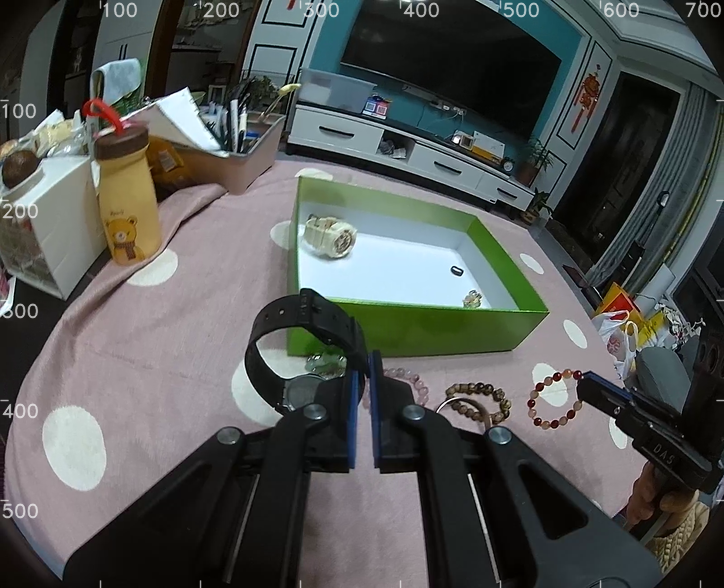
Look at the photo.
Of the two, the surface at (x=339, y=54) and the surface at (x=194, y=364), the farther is the surface at (x=339, y=54).
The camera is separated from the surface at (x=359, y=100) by 58.6 in.
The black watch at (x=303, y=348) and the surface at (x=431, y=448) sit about 6.7 in from each other.
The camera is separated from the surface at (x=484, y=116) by 69.1 in.
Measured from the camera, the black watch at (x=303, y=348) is 8.7 in away.
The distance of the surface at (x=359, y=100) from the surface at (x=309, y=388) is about 72.3 in.
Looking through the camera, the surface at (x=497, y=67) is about 57.0 in away.
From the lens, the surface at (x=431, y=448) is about 2.4 in away.
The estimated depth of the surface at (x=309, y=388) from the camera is 5.6 in.
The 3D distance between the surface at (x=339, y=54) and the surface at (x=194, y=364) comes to 83.8 in.
